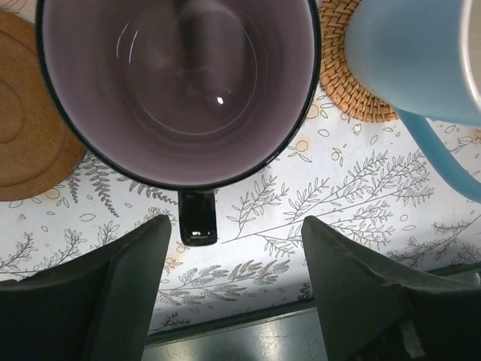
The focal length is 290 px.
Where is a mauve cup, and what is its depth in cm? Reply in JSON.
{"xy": [188, 93], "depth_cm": 17.6}
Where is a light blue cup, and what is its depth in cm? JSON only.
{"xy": [413, 50], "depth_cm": 10.9}
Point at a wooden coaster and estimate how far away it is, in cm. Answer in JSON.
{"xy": [40, 152], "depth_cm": 17.4}
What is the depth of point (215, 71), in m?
0.172
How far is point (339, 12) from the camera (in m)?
0.173
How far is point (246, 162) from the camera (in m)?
0.107
